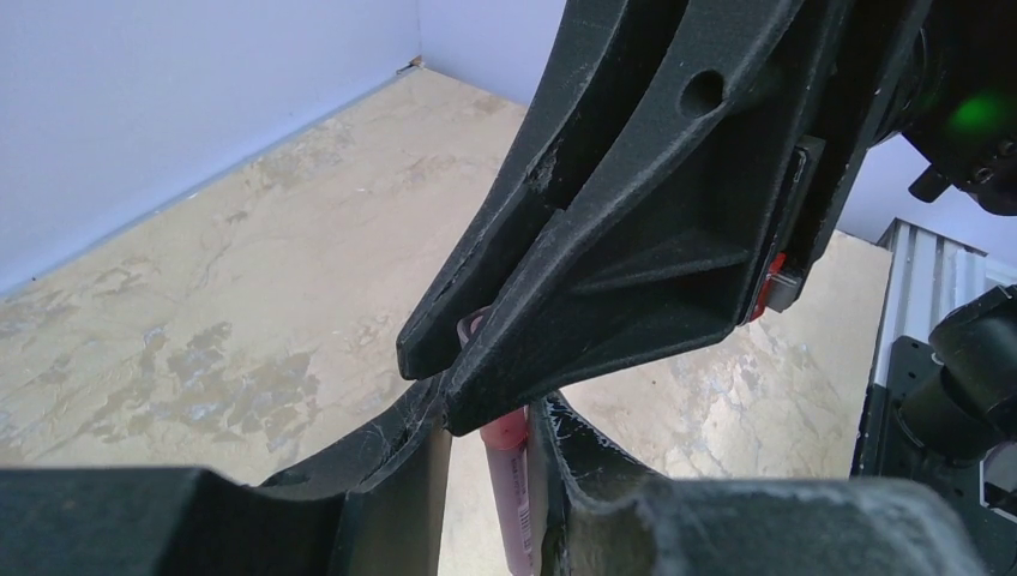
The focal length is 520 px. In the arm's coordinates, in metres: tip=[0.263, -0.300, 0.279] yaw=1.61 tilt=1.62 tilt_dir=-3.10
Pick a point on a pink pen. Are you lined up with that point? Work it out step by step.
Pink pen: at (503, 435)
Where the gripper would land, going straight down: (490, 377)
Offset right in the image ≈ 0.004 m
Offset up in the image ≈ -0.023 m
Image right, in the arm's axes = (cos(yaw), sin(yaw)) = (cos(1.61), sin(1.61)) = (-0.039, 0.999)
Image up, in the arm's axes = (-sin(yaw), cos(yaw)) = (-0.999, -0.039)
Move = offset right × image right + offset up × image up = 0.004 × (-0.039, 0.999) + (-0.023) × (-0.999, -0.039) = (0.023, 0.005) m
Target = tip + move = (0.263, -0.300) + (0.023, 0.005) = (0.286, -0.295) m
Distance to move = √(0.023² + 0.005²) = 0.024 m
Lined up (within 0.02 m)? 0.024 ≥ 0.02, so no
